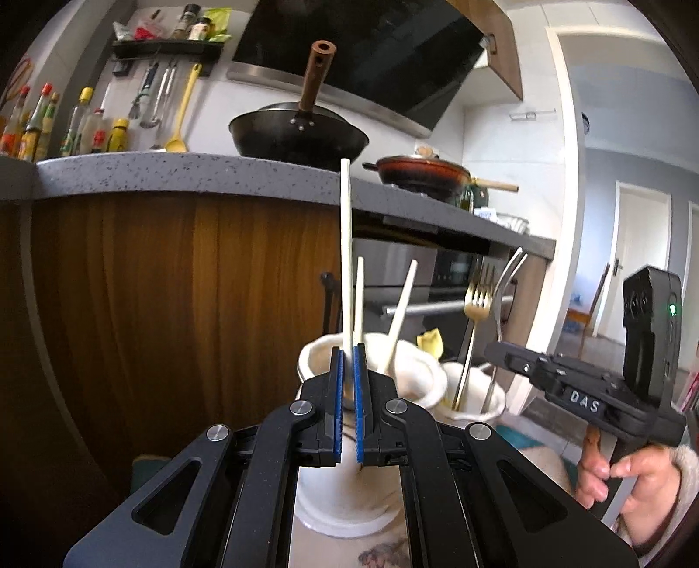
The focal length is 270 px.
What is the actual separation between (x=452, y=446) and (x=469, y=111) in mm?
1688

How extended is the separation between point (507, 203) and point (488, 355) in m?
1.221

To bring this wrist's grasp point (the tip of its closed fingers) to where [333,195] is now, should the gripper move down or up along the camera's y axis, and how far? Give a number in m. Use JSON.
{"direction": "up", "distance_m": 0.153}

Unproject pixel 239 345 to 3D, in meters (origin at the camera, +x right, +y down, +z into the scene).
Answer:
(-0.151, 0.077, 0.342)

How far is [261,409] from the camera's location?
0.385 m

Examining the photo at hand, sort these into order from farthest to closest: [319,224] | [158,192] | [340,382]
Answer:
[319,224], [158,192], [340,382]

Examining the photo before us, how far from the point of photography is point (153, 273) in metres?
0.257

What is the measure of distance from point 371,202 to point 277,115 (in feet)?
0.977

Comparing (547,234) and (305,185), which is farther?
(547,234)

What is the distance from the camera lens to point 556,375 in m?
0.122

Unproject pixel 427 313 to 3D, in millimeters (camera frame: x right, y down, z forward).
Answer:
(140, 45, 468)

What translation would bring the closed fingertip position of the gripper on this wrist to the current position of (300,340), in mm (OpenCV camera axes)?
(-73, 42, 261)

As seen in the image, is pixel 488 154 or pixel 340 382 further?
pixel 488 154

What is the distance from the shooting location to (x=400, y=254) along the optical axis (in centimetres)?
45.2

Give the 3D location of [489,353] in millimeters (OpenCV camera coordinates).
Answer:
(109, 50, 186)

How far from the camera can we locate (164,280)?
26.6 centimetres

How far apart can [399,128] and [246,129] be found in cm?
78.0

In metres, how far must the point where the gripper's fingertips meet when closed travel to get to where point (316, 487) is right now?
0.089

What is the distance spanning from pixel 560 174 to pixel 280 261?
1.233 metres

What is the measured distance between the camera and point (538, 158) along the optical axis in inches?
36.18

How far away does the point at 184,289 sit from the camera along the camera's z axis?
283 millimetres

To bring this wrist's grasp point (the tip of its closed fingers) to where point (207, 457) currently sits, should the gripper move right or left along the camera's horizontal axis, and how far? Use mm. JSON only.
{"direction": "left", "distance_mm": 38}

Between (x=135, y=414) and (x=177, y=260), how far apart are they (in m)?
0.247

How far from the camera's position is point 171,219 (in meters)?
0.253

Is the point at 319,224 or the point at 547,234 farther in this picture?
the point at 547,234

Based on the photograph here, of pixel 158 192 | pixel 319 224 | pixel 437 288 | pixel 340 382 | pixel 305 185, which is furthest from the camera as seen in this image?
pixel 437 288

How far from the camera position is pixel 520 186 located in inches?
40.60
